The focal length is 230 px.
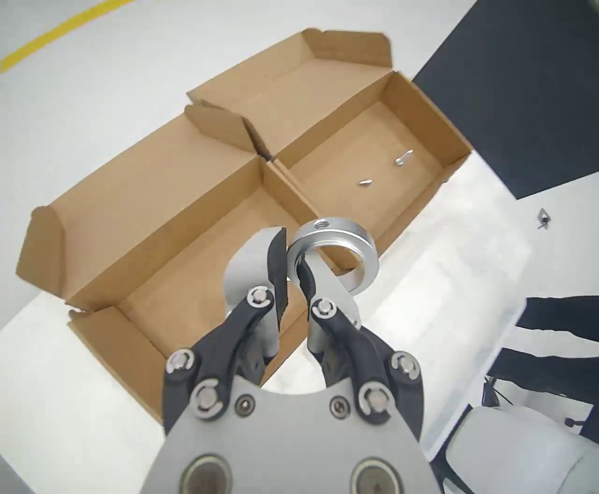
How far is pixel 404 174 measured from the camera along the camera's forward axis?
0.437 meters

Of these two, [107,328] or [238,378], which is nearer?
[238,378]

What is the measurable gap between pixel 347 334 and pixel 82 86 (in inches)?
63.90

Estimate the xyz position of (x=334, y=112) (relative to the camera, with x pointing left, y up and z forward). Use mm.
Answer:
(-70, 226, 360)

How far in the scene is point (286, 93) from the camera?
42.1 cm

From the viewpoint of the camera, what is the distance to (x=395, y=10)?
1558mm

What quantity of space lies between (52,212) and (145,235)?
0.270m

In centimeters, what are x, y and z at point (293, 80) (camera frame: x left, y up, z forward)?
(-0.4, 35.3, 45.2)

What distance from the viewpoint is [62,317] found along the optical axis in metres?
0.295

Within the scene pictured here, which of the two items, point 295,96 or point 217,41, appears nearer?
point 295,96

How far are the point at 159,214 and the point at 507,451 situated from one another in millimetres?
677

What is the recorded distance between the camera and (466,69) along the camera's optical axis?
0.797 meters

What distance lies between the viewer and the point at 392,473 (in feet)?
0.155

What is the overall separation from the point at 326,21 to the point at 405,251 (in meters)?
1.797

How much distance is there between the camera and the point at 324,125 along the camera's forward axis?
371 mm

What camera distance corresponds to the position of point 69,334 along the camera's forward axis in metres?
0.294

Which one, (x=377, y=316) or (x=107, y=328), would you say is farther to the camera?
(x=377, y=316)
